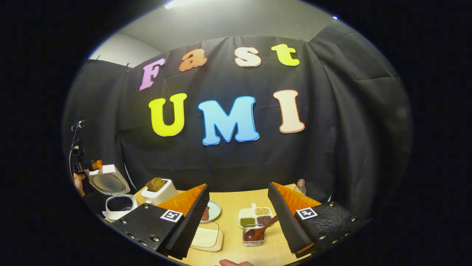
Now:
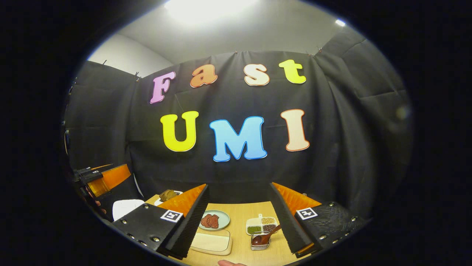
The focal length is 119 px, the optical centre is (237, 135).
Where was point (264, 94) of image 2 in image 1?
[256, 75]
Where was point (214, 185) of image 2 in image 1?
[204, 171]
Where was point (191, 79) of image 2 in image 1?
[180, 63]
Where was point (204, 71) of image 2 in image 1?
[194, 55]
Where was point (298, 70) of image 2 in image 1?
[292, 53]
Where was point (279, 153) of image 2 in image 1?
[272, 134]
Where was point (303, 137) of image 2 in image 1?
[297, 118]
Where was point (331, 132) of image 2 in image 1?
[327, 114]
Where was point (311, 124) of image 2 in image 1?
[306, 106]
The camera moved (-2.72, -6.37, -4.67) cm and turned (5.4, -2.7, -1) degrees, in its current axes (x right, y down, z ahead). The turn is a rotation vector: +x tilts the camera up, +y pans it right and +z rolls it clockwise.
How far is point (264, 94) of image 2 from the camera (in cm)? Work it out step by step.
Same point in image 1: (256, 75)
Lens distortion: too large to triangulate
Depth ≈ 79.1 cm
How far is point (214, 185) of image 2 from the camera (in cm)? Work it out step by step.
Same point in image 1: (204, 171)
Lens distortion: too large to triangulate
Depth ≈ 75.0 cm
